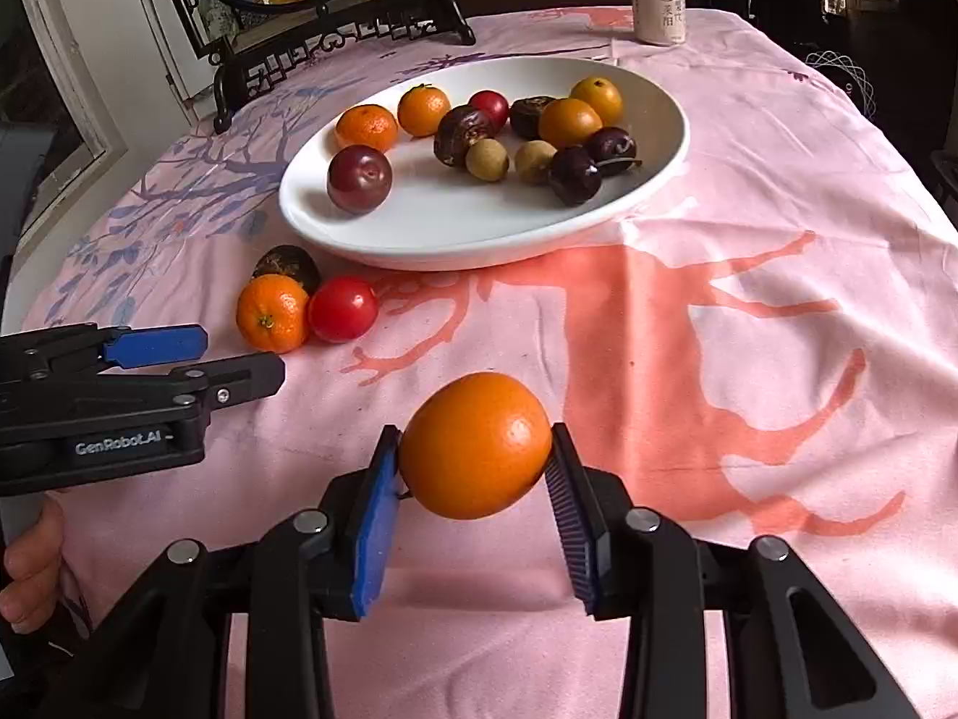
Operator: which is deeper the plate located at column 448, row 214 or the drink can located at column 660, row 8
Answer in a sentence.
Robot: Comparing how far the plate located at column 448, row 214 and the drink can located at column 660, row 8 are from the camera, the farther is the drink can.
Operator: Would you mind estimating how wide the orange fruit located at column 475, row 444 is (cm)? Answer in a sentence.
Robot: The orange fruit located at column 475, row 444 is roughly 4.0 centimeters across.
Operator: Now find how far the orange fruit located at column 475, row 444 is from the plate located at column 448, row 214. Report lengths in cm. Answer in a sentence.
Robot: The real-world distance between the plate located at column 448, row 214 and the orange fruit located at column 475, row 444 is approximately 16.7 centimeters.
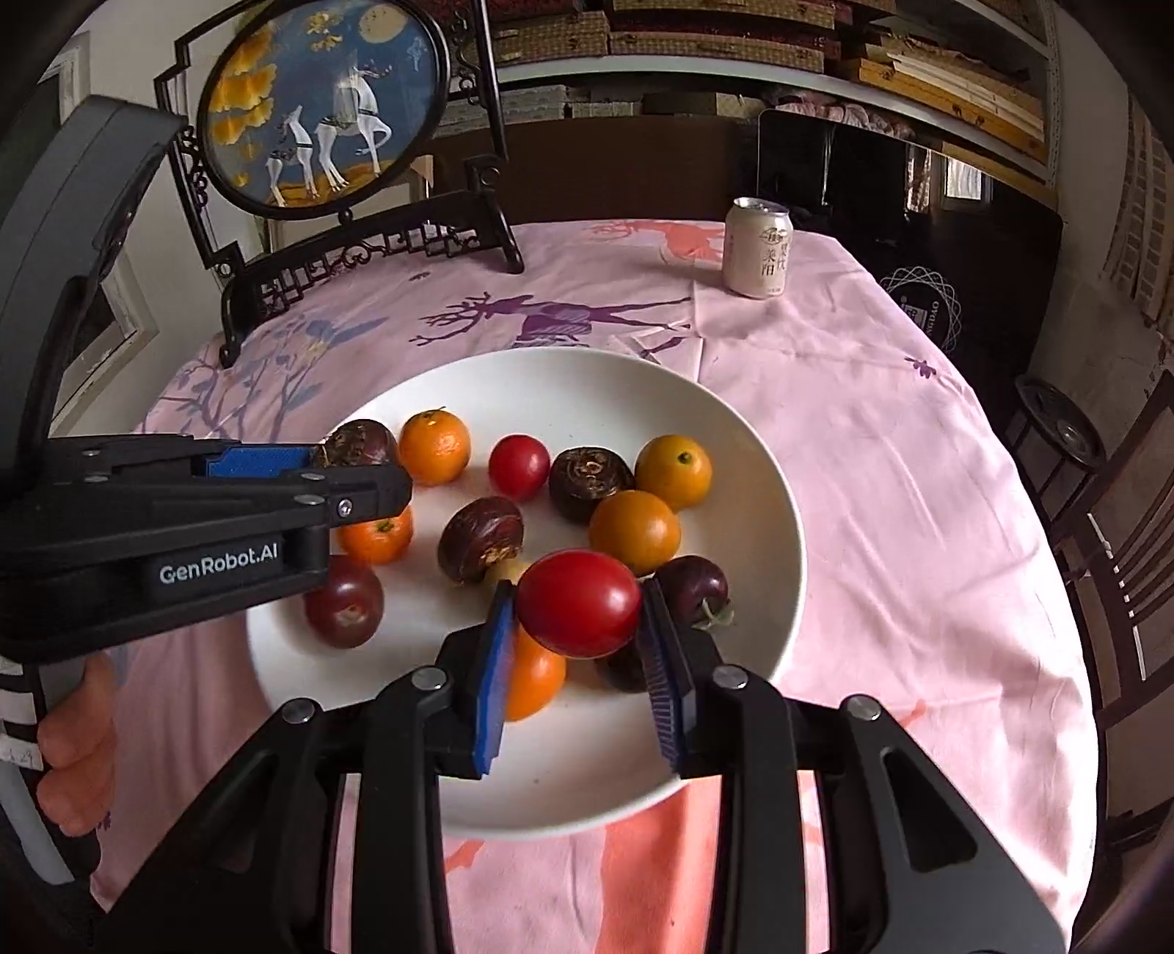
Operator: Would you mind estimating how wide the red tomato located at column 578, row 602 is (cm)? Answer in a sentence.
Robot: The red tomato located at column 578, row 602 is roughly 3.2 centimeters across.
